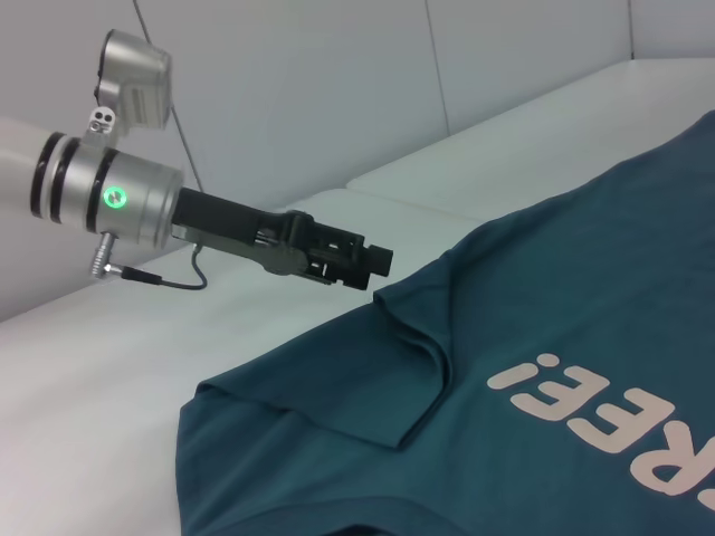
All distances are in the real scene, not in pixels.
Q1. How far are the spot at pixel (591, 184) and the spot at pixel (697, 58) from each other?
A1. approximately 54.9 centimeters

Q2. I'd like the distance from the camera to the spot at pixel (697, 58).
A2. approximately 108.4 centimeters

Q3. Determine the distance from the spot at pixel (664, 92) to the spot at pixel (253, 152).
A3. approximately 57.5 centimeters

